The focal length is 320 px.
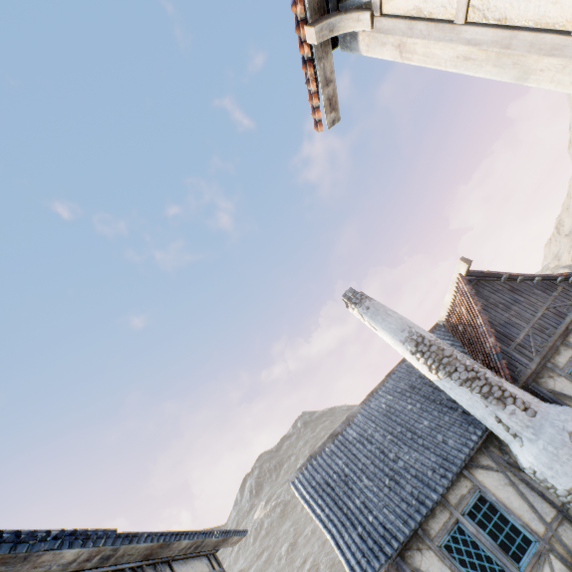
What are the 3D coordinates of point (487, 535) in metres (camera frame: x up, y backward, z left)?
(-5.43, -6.56, -4.39)

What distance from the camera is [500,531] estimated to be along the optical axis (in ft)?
21.5

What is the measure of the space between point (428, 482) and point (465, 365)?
2.91m

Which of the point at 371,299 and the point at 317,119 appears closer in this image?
the point at 317,119

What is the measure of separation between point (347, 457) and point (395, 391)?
2.65 metres

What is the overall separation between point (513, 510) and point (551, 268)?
6503 centimetres

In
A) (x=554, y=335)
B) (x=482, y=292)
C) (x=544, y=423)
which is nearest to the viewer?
(x=544, y=423)

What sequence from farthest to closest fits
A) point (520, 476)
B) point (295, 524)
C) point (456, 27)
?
point (295, 524), point (520, 476), point (456, 27)

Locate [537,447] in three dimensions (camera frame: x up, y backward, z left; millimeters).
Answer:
(-3394, -6328, -5259)

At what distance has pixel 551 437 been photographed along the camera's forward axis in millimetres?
6218

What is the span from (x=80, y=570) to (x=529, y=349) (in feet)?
32.7

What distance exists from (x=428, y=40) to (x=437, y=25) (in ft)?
0.49

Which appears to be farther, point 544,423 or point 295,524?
point 295,524

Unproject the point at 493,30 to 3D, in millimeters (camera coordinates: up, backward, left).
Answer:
(2034, -2542, -1666)

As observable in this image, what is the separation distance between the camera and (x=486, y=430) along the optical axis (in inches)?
292

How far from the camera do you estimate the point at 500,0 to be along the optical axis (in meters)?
2.42

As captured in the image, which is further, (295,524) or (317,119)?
(295,524)

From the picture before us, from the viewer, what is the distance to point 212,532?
6.79 metres

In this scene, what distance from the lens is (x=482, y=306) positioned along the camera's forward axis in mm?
8935

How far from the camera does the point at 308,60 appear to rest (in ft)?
12.2

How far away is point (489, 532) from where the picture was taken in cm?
659

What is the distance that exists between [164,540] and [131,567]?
1.78 ft

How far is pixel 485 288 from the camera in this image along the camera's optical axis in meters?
9.26
